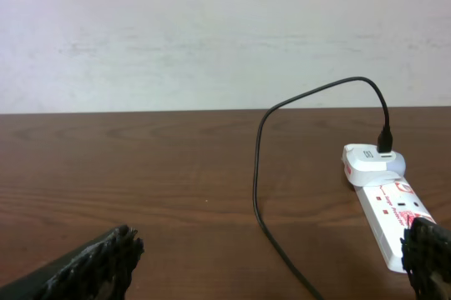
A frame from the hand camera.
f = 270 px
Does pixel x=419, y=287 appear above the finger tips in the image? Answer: No.
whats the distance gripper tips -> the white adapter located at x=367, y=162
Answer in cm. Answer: The fingertips are 26.6 cm from the white adapter located at x=367, y=162.
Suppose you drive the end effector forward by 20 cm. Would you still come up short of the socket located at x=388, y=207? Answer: no
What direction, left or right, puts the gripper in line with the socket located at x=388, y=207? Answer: It's right for the socket located at x=388, y=207.
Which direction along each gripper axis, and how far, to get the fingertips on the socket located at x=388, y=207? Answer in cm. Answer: The hand-frame displacement from the fingertips to the socket located at x=388, y=207 is 13.6 cm right, 11.2 cm down and 17.3 cm forward.
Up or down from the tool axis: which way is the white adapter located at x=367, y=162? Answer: In the gripper's own frame, the vertical direction toward the white adapter located at x=367, y=162 is down.
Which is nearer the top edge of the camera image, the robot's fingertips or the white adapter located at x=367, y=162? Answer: The white adapter located at x=367, y=162 is closer to the top edge than the robot's fingertips.
